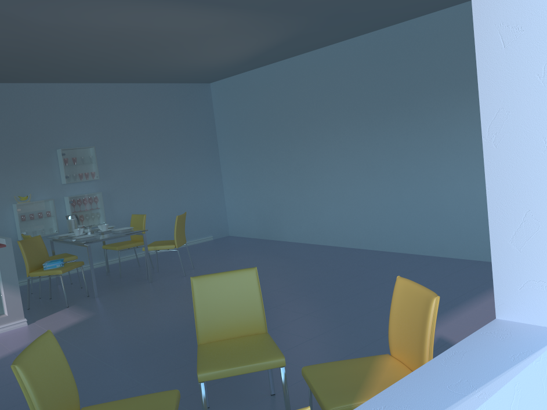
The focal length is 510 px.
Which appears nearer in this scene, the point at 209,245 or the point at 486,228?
the point at 486,228

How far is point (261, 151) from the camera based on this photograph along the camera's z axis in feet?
24.6

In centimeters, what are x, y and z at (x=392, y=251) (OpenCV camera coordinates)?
(136, 53, 585)

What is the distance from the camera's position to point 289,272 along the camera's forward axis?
17.9 ft

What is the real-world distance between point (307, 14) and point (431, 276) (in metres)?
2.65

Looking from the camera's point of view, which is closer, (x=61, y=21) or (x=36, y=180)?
(x=61, y=21)

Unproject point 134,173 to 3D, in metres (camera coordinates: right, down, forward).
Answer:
(-2.01, -0.45, 7.42)

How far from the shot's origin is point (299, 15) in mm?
4756

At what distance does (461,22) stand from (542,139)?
13.6ft

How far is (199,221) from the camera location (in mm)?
8147

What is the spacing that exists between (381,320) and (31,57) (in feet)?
13.8

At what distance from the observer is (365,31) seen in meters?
5.76

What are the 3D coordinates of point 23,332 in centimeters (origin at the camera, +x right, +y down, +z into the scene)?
(-215, 109, 443)

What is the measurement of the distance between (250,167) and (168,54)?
246 cm

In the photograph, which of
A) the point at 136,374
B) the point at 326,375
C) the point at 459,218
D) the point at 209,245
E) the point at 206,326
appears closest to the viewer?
the point at 326,375

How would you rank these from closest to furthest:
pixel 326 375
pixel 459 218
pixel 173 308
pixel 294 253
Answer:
1. pixel 326 375
2. pixel 173 308
3. pixel 459 218
4. pixel 294 253

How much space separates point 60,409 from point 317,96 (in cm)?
526

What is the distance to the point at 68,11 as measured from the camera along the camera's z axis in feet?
12.7

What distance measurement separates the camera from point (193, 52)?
580cm

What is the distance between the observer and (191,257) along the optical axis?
700 cm

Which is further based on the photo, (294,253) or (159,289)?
(294,253)

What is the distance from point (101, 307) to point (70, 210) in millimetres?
2198

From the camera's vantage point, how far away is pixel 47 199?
648 cm
